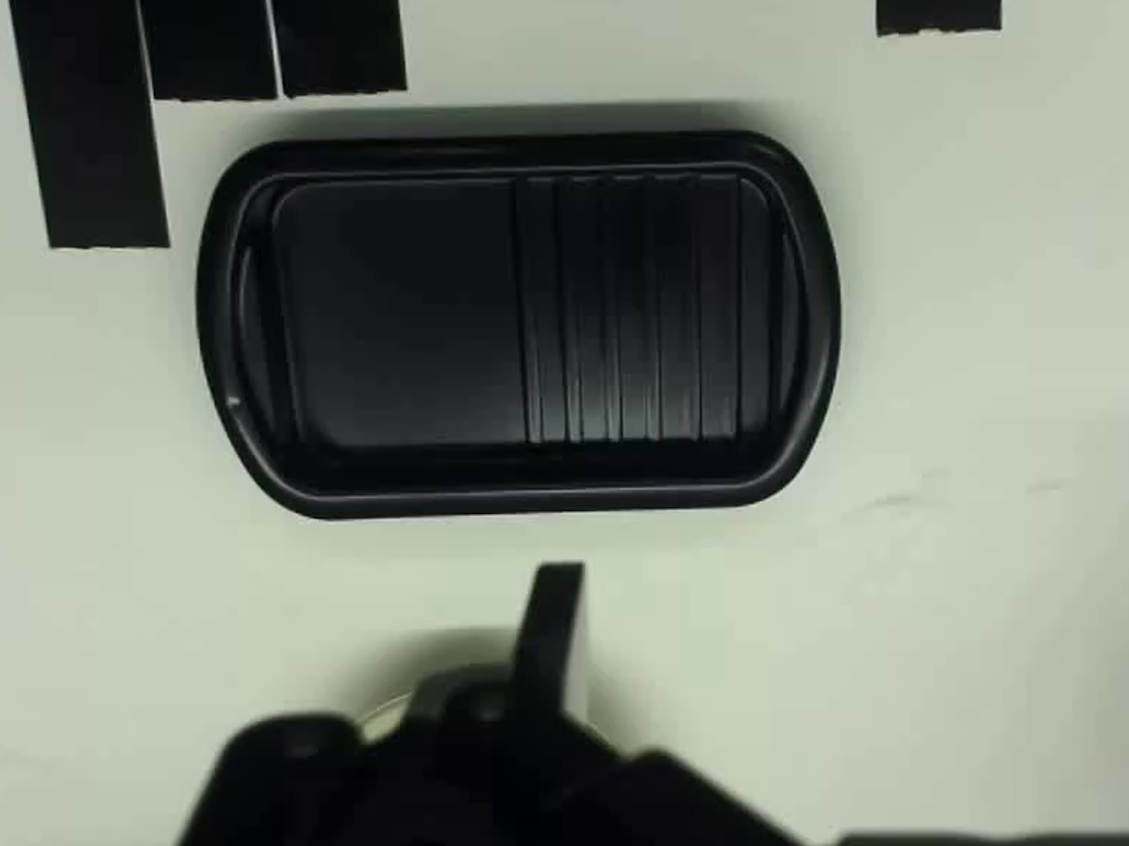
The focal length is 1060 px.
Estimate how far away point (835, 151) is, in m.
0.430
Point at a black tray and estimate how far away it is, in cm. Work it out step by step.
Pixel: (522, 319)
Opposite edges: (200, 333), (838, 318)
Span in the image = √((838 - 200)² + (333 - 318)²) = 638 px
Actual span ≈ 25.5 cm
Distance from the camera = focal length · actual span / span in the image = 1060 · 25.5 / 638 = 42.4 cm
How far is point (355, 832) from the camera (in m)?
0.107
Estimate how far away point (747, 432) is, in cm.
45.7
